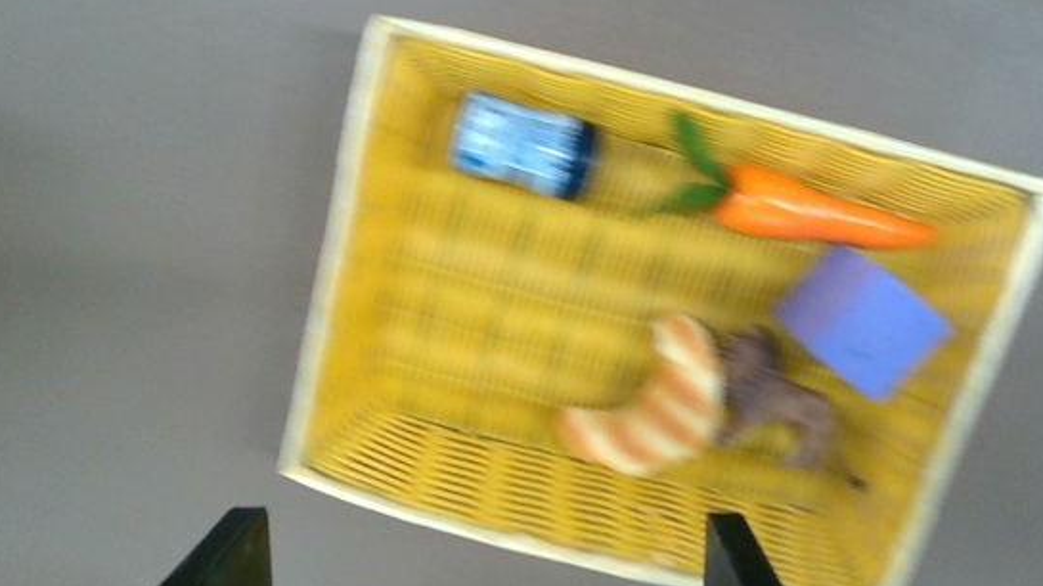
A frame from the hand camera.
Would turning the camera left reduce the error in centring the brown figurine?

No

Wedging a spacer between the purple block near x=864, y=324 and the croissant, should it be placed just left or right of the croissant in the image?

Right

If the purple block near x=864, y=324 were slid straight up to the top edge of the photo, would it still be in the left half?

No

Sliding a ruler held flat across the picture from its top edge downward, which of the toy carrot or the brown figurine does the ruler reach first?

The toy carrot

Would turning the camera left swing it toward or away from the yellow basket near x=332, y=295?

Toward

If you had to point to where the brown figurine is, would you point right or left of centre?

Right

